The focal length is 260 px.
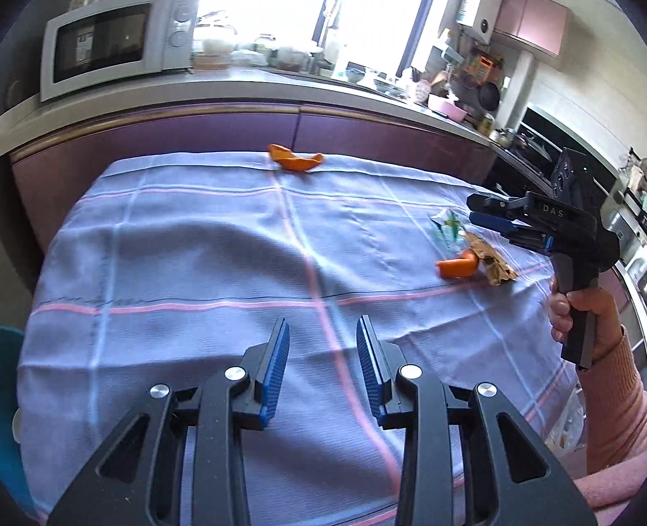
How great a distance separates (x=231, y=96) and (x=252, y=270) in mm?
465

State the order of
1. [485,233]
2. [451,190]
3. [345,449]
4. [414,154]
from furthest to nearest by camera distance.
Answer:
[414,154] > [451,190] > [485,233] > [345,449]

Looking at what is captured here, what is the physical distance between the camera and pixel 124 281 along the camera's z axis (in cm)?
15.6

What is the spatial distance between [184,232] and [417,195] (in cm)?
35.2

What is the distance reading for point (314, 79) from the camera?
0.93 meters

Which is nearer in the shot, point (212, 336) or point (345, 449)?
point (345, 449)

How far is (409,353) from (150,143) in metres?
0.58

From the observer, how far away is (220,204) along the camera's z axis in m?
0.24

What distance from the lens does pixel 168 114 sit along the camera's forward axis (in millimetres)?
394

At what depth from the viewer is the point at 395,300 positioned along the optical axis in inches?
8.73

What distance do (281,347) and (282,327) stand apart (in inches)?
0.47

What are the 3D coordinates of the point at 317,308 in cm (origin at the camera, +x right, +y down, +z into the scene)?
(-0.4, 3.5, 19.4)

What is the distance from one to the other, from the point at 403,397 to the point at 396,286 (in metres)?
0.17

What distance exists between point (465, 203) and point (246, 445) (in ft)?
1.66

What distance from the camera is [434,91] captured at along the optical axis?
1.35 meters

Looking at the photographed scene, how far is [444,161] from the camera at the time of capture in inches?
45.22

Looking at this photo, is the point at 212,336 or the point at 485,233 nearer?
the point at 212,336

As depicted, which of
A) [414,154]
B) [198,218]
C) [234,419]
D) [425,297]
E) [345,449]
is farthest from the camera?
[414,154]

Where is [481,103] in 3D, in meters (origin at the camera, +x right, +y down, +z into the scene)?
(1.301, -1.297, 1.514)

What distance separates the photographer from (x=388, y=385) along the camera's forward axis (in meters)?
0.07

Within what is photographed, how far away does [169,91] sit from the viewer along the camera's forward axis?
0.36 metres

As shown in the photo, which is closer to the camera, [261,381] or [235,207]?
[261,381]

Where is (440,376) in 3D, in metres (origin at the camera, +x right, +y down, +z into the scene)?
(0.093, 0.090, 0.175)
